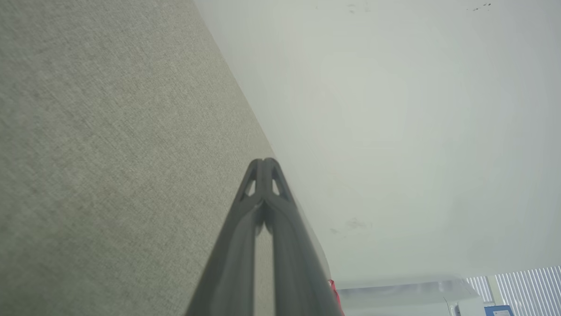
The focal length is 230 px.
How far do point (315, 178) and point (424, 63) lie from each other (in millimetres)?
445

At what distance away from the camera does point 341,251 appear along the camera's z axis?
102.8 centimetres

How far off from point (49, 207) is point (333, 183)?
748 mm

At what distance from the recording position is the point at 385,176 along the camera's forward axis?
0.758 meters

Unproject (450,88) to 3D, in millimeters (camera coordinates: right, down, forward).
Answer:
(430, -177, 571)

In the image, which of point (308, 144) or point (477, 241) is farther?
point (477, 241)

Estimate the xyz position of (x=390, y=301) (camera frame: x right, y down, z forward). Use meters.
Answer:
(0.500, 0.651, 1.055)

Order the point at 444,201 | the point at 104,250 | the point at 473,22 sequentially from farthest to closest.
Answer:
the point at 444,201 > the point at 473,22 > the point at 104,250

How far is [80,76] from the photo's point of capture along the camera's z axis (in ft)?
0.472

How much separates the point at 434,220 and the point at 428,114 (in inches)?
17.84

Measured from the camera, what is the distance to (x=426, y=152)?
0.690m

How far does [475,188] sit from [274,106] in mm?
710

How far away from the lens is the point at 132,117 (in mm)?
175

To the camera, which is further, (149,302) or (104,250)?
(149,302)

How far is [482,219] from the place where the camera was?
83.2 cm

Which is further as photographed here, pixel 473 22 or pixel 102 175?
pixel 473 22

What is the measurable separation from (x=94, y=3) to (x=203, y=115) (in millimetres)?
136

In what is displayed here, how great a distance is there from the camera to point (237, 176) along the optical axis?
29.6cm

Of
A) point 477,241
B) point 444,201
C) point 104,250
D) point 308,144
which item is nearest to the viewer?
point 104,250

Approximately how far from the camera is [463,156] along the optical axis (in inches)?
26.97

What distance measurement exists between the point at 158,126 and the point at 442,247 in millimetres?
1142

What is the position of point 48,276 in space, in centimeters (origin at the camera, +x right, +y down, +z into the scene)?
(-12.3, 6.4, 11.2)

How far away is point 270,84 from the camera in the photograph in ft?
1.981
